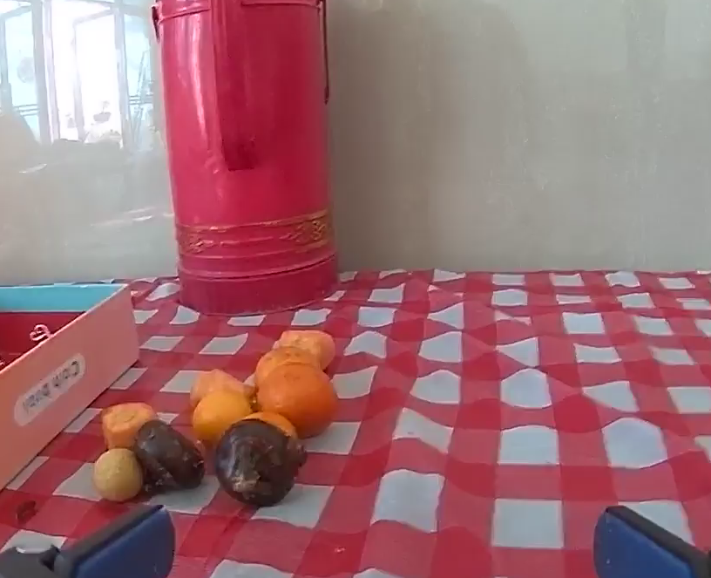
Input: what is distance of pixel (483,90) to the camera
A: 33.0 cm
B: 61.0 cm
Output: B
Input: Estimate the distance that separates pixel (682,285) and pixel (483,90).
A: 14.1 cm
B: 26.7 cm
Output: B
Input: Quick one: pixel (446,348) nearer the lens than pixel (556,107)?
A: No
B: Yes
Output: B
